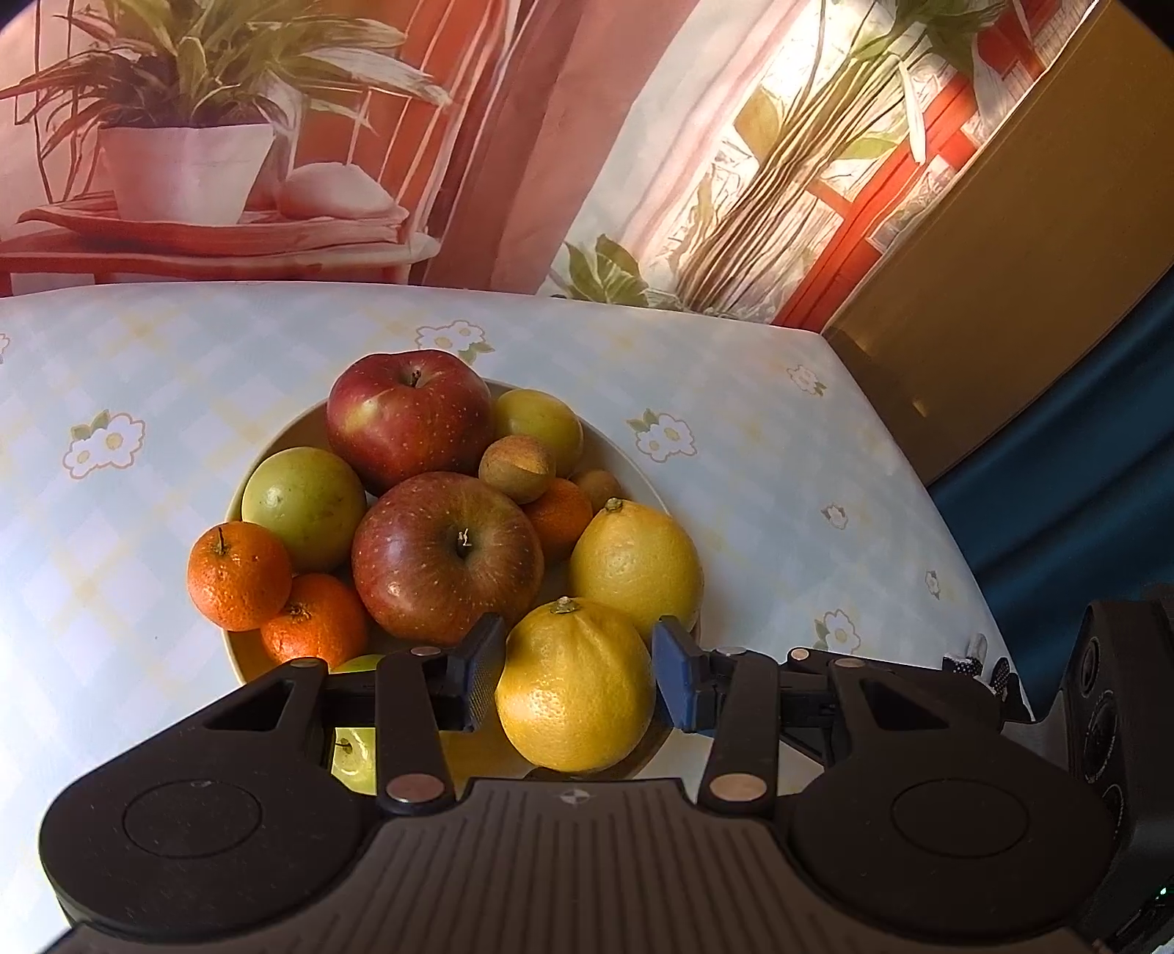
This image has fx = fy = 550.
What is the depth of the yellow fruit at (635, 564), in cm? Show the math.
Real size ~ 5.4 cm
Edge pixels: (584, 531), (699, 606)
Size in pixels = sqrt((699 - 584)**2 + (606 - 531)**2) = 137 px
Distance from the camera = focal length * real size / size in pixels = 550 * 5.4 / 137 = 21.7 cm
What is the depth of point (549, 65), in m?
0.298
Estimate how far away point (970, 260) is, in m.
0.501
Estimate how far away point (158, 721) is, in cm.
14.6
